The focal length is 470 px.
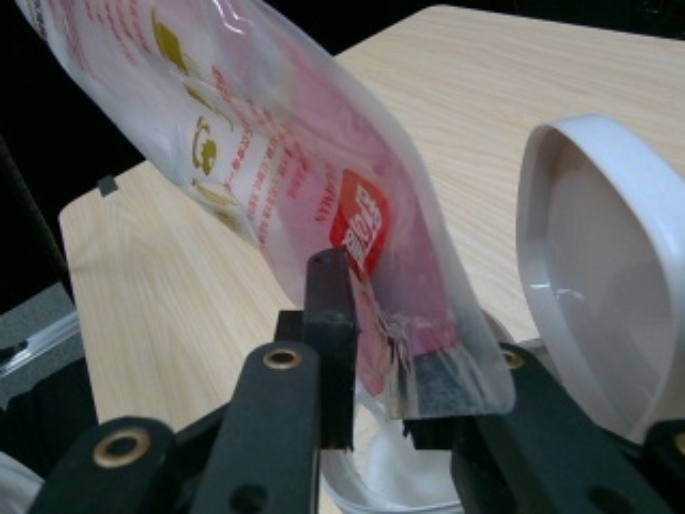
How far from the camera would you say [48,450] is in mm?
390

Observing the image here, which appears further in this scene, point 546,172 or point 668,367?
point 546,172

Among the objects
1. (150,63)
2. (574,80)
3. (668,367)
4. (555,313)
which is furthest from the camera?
(574,80)

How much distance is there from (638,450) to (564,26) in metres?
0.586

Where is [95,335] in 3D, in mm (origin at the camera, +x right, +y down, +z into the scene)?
(-205, 65, 377)

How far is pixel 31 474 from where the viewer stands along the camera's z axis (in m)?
0.364

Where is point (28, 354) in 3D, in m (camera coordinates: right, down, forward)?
(-0.877, 0.272, 1.263)

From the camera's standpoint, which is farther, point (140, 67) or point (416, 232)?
point (140, 67)

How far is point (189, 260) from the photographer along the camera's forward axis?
0.412 meters

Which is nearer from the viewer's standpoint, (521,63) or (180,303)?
(180,303)

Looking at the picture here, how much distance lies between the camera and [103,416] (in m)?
0.316

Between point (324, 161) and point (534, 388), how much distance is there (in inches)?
2.21

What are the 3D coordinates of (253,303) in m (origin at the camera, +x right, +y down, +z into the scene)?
(-0.068, 0.035, 0.353)

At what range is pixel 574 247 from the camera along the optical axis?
144 mm

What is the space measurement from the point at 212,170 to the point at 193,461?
8.9 cm

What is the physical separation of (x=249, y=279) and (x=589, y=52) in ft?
1.342

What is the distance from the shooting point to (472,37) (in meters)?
0.572

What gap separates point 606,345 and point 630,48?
0.453 m

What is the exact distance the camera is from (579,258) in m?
0.143

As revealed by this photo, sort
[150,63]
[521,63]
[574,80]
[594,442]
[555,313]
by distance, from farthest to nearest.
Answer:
[521,63], [574,80], [555,313], [150,63], [594,442]

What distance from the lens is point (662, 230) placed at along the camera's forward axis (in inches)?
3.38

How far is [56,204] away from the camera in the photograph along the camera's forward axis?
1.077 meters

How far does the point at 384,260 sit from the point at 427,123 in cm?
41.0
